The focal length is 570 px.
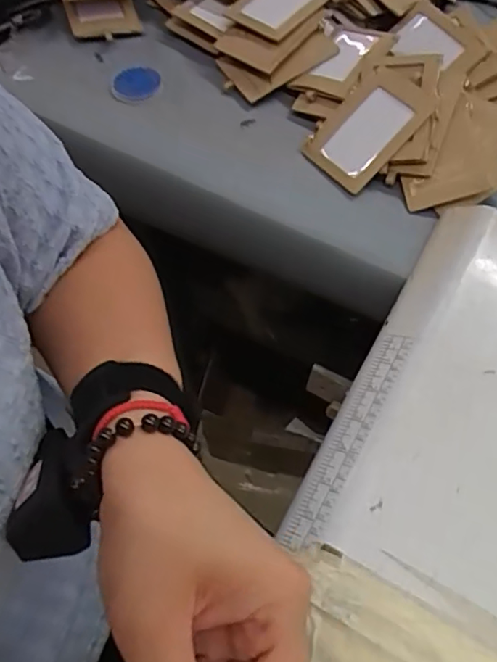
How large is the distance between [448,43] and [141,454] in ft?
1.775

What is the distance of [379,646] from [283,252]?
1.087 ft

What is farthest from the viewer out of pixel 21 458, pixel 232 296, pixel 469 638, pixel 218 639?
pixel 232 296

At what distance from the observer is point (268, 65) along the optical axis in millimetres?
555

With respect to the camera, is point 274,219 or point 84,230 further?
point 274,219

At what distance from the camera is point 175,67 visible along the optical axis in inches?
23.54

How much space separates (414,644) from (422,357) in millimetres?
184

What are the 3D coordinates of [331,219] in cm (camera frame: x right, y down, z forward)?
(7.6, -10.2, 51.4)

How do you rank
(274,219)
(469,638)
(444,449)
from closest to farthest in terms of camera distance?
(469,638)
(444,449)
(274,219)

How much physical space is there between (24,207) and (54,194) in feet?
0.100

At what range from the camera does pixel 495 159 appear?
506 mm

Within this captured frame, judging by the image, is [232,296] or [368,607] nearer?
[368,607]

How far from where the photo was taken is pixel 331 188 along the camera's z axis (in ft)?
1.723

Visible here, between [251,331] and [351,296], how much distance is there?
0.973 ft

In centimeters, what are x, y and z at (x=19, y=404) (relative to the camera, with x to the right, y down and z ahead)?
(-11.3, 3.6, 28.5)

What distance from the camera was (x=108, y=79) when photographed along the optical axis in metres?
0.585

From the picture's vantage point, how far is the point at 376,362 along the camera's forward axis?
0.422 metres

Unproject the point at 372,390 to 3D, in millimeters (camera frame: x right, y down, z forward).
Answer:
(90, 43, 407)

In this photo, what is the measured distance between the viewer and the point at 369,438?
0.385 meters

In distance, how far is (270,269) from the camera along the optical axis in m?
0.558

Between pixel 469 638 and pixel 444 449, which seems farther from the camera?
pixel 444 449

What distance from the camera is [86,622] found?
1.412 ft

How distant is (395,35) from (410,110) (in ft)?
0.442
